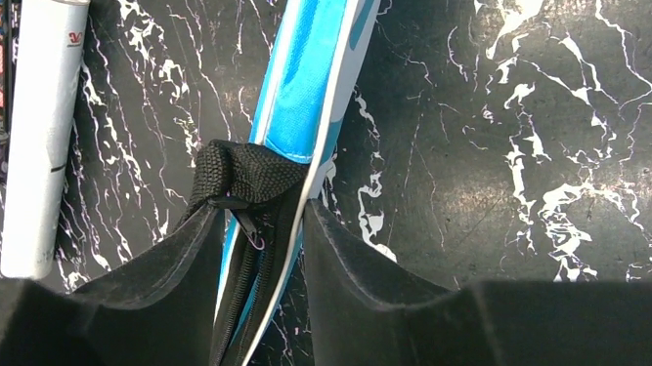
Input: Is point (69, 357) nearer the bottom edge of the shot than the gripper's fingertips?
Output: yes
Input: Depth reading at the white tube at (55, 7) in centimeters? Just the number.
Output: 43.5
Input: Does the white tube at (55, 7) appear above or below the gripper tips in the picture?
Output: above
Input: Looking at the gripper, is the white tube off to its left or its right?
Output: left
